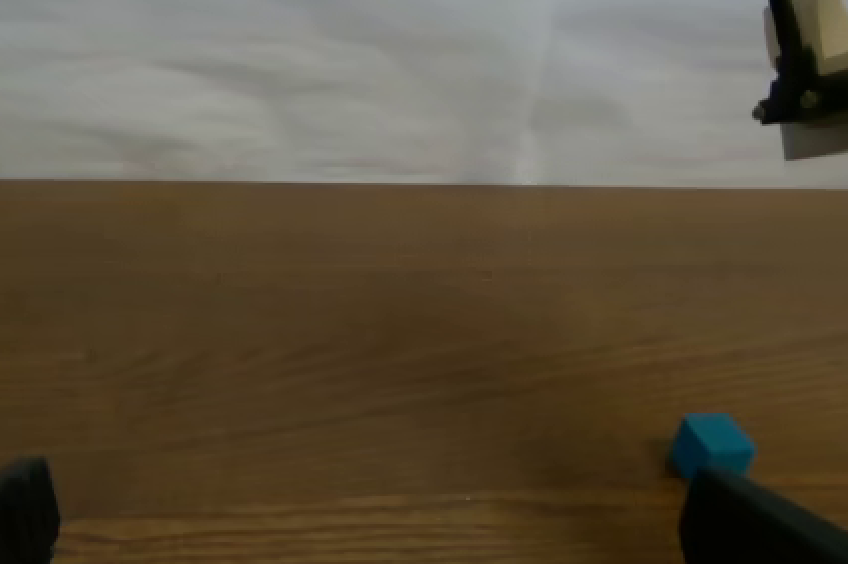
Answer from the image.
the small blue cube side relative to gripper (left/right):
Right
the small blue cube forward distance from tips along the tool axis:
0.19 meters
